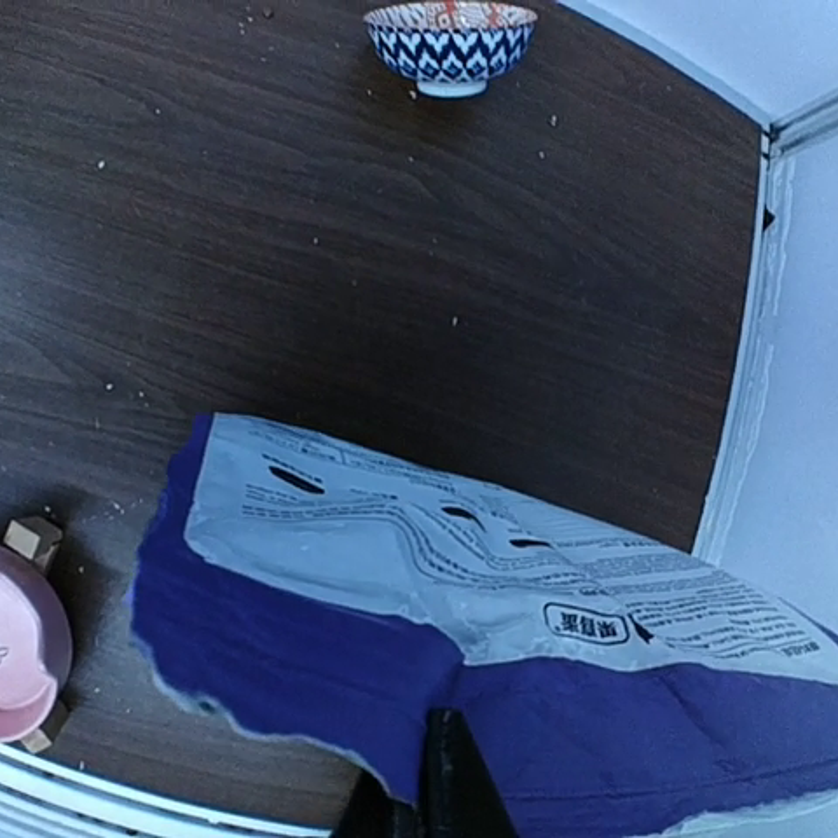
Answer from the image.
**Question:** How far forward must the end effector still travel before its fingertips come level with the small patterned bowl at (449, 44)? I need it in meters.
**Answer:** 0.310 meters more.

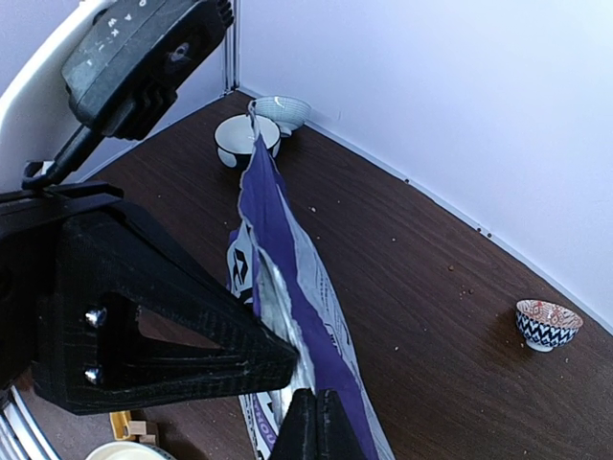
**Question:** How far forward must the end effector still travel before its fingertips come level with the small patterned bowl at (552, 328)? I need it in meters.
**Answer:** 0.204 meters more.

